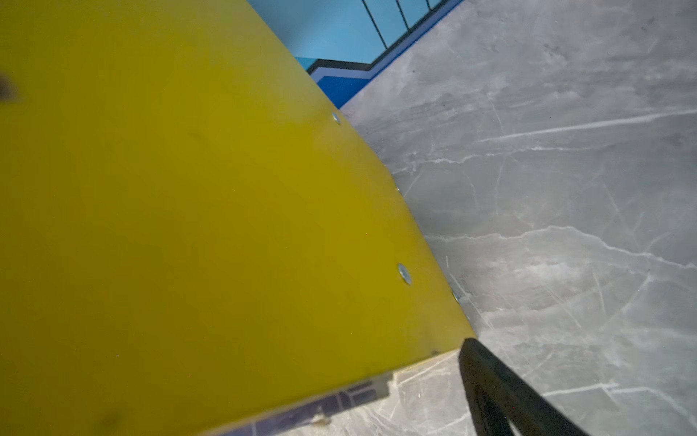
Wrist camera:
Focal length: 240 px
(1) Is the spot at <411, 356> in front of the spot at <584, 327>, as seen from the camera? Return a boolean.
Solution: true
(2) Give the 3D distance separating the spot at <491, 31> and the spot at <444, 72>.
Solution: 6.4 centimeters
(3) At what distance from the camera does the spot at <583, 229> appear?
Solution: 19.6 centimeters
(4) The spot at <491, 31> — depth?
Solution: 30.0 centimeters
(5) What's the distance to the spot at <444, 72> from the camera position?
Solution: 32.1 centimeters
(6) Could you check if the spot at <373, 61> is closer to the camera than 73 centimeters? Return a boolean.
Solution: true
